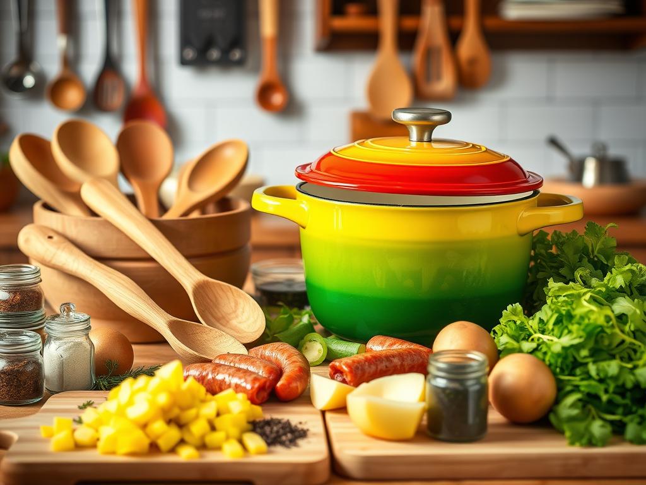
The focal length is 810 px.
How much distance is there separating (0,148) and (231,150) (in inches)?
71.2

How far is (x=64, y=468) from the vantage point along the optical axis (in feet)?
2.67

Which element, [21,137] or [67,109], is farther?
[67,109]

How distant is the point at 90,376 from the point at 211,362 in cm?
16

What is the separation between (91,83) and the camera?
9.55 feet

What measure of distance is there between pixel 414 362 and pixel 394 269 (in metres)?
0.14

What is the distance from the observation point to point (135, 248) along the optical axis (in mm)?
1231

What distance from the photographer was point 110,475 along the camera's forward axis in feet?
2.70

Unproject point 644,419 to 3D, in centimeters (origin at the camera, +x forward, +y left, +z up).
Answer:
(89, -35, -20)

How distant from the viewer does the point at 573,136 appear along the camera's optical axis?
10.1ft

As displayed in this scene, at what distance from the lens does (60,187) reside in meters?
1.38

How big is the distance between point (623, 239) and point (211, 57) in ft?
5.01

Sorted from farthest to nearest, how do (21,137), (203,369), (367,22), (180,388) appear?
1. (367,22)
2. (21,137)
3. (203,369)
4. (180,388)

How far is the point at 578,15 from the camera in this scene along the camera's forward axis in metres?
2.66

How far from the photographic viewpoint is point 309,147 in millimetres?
3025

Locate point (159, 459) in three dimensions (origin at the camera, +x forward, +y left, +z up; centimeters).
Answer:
(83, 17, -22)

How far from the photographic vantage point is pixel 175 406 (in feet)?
2.80

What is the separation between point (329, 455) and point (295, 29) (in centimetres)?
229

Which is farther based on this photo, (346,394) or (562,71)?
(562,71)

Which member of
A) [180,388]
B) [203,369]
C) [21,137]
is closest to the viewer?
[180,388]

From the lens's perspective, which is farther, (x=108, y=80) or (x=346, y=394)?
(x=108, y=80)

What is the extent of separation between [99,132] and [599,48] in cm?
218

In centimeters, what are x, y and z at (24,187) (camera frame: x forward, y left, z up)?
(300, 111, 20)
